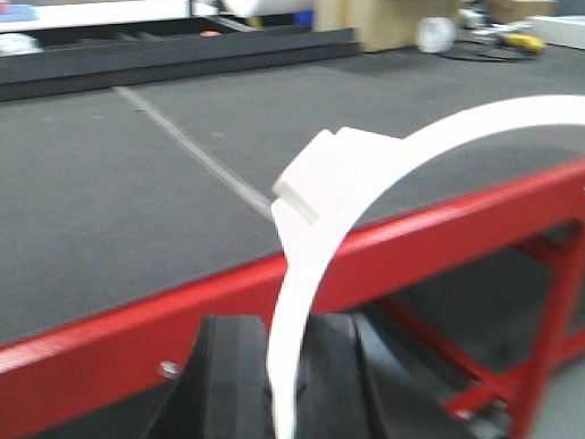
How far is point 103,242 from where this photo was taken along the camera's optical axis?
0.732 metres

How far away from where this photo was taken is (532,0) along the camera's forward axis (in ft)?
6.932

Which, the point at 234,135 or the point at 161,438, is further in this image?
the point at 234,135

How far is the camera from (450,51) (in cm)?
173.2

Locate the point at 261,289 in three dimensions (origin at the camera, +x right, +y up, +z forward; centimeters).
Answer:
(-3.6, -8.3, 66.6)

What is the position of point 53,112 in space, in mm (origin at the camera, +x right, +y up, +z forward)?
(-503, 227, 1177)

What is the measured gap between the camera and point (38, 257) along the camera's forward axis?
699mm

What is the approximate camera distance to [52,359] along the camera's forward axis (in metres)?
0.548

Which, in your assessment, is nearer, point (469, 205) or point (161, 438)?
point (161, 438)

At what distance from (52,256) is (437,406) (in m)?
0.696

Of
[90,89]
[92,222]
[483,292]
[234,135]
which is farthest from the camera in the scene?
[483,292]

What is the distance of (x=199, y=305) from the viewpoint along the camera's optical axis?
0.624m

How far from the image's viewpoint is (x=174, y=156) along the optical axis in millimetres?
977

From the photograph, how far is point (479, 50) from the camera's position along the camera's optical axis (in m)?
1.744

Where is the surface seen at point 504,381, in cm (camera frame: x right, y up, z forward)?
(57.1, -43.7, 155.0)

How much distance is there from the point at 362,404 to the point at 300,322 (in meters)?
0.026

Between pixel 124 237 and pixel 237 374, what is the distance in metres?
0.685

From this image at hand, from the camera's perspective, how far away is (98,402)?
57.1 cm

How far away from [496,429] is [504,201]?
2.769 ft

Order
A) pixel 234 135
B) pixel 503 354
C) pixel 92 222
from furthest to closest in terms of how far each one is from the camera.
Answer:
1. pixel 503 354
2. pixel 234 135
3. pixel 92 222

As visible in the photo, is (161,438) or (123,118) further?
(123,118)

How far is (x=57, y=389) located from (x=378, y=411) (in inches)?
21.71

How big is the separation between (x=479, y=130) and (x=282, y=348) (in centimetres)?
6.1
